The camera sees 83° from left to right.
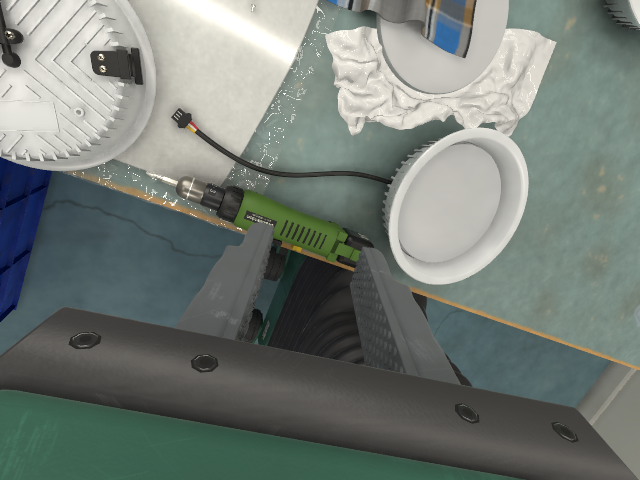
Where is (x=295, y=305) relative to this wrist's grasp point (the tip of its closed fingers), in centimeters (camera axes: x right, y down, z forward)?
(-5.2, 13.8, 62.9)

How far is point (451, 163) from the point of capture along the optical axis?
0.362 m

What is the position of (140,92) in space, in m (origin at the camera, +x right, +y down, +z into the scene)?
(-0.145, -0.119, 0.294)

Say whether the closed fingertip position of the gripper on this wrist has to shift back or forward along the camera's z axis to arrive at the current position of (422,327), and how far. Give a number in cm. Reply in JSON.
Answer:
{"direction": "back", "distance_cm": 6.6}

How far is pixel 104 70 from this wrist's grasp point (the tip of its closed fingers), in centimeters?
20.6

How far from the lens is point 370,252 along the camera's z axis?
177 mm

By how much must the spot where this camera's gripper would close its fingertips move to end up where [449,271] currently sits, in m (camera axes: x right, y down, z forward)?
(0.147, 0.026, 0.219)

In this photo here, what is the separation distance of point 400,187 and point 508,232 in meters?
0.156

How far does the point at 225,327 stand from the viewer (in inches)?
3.69

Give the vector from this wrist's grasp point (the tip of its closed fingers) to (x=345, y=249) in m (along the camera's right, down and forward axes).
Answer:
(0.029, 0.001, 0.180)

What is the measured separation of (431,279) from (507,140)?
0.512ft

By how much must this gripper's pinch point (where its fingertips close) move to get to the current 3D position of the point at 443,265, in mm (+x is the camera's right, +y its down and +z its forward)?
(144, 20, 227)

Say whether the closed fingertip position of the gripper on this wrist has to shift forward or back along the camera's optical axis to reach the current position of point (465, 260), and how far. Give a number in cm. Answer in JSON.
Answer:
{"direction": "forward", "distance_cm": 22.8}

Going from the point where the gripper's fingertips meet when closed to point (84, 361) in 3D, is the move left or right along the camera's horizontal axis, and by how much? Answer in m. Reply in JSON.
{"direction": "left", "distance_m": 0.035}

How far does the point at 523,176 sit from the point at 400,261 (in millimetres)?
156

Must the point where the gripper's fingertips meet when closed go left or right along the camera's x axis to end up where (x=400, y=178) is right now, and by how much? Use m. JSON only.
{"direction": "right", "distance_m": 0.082}

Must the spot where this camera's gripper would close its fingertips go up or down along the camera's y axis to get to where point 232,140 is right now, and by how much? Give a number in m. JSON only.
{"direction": "up", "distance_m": 0.100}

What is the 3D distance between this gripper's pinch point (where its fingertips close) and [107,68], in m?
0.206

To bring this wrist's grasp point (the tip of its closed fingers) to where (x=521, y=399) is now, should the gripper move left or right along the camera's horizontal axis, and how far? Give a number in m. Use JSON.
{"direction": "right", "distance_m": 0.047}

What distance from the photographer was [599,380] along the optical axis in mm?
1884
